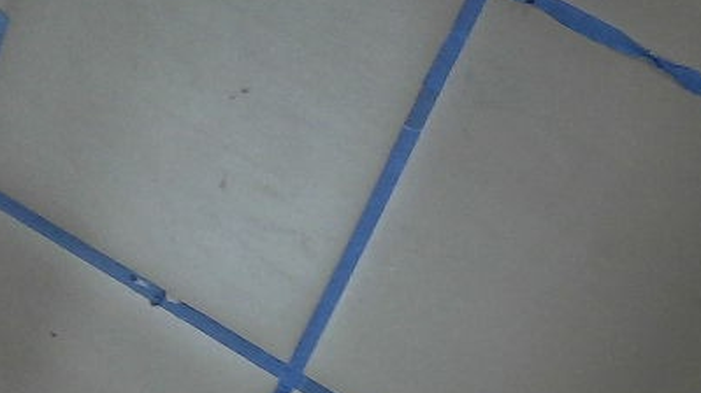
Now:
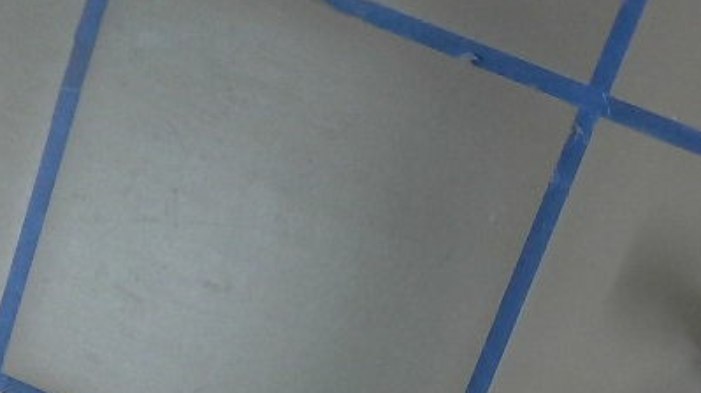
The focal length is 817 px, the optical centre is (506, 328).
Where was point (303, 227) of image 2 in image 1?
[612, 284]
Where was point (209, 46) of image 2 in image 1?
[552, 105]
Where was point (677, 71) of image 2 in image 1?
out of view
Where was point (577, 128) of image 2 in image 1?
out of view
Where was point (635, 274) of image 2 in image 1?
out of view
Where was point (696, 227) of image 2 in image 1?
out of view
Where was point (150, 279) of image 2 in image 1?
[456, 311]
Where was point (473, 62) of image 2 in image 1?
out of view
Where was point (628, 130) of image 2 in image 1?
out of view
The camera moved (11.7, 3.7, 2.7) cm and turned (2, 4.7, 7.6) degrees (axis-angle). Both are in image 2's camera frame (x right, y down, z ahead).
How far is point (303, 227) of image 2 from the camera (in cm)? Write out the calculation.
Same point in image 1: (612, 284)
Lens distortion: small
Corrected for the turn = (612, 284) rotated by (-2, -4.7, -7.6) degrees = (540, 304)
Disparity in x = 540 - 303 = 237 px
Pixels from centre = 540 - 506 = 34 px
Depth = (focal length × move right - pixels from centre × move ahead) / disparity = (817 × 11.7 - 34 × 2.7) / 237 = (9558.9 - 91.8) / 237 = 9467.1 / 237 = 39.9 cm
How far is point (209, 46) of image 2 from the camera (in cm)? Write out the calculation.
Same point in image 1: (552, 105)
Lens distortion: small
Corrected for the turn = (552, 105) rotated by (-2, -4.7, -7.6) degrees = (457, 136)
Disparity in x = 457 - 209 = 248 px
Pixels from centre = 457 - 506 = -49 px
Depth = (focal length × move right - pixels from centre × move ahead) / disparity = (817 × 11.7 - (-49) × 2.7) / 248 = (9558.9 - (-132.3)) / 248 = 9691.2 / 248 = 39.1 cm
